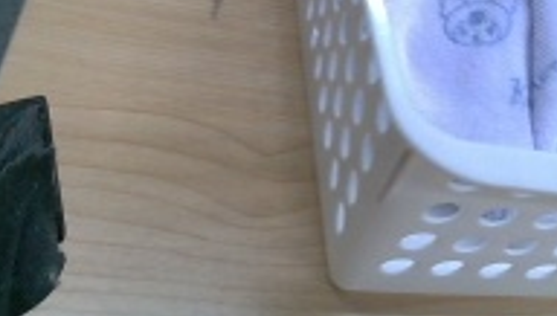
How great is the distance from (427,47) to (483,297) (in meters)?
0.082

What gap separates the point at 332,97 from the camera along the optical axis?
7.55 inches

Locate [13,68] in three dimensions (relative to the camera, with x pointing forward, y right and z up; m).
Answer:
(0.215, -0.090, 0.031)

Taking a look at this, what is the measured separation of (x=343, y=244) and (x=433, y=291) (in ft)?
0.115

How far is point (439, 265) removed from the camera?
17.3 cm

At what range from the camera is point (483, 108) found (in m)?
0.198

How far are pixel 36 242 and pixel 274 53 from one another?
0.172m

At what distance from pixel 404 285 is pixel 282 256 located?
0.037 meters

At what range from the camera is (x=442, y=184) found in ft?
0.445

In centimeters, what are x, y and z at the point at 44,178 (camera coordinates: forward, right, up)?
(8.5, -3.1, -0.3)

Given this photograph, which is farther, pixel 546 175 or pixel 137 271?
pixel 137 271

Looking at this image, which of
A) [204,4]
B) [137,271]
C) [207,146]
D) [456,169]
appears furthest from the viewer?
[204,4]

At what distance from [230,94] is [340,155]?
64 mm

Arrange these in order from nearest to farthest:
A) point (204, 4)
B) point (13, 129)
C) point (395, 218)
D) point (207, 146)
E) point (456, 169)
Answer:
point (13, 129) → point (456, 169) → point (395, 218) → point (207, 146) → point (204, 4)

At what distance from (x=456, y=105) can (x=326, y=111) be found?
4.2 cm

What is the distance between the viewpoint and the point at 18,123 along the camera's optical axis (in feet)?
0.259

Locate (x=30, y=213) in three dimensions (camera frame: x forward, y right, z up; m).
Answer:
(0.082, -0.032, -0.007)

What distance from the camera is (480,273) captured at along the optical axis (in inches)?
7.07

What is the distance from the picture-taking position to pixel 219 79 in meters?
0.232

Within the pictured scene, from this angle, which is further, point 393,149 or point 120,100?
point 120,100

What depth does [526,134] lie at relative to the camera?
7.91 inches

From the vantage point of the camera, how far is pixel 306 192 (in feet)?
0.688

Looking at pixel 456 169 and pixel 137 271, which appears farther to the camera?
pixel 137 271
